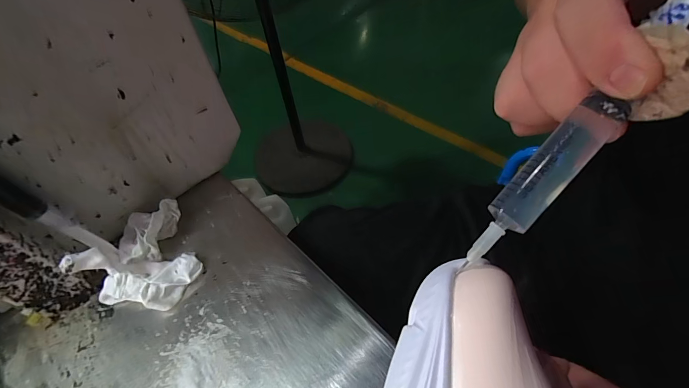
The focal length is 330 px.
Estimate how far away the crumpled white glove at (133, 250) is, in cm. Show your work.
Edge pixels: (62, 271), (175, 200)
Real size ≈ 11.7 cm
Apparent size = sqrt((175 - 62)^2 + (271 - 200)^2) = 133 px
Depth = focal length * real size / apparent size = 330 * 11.7 / 133 = 29.0 cm
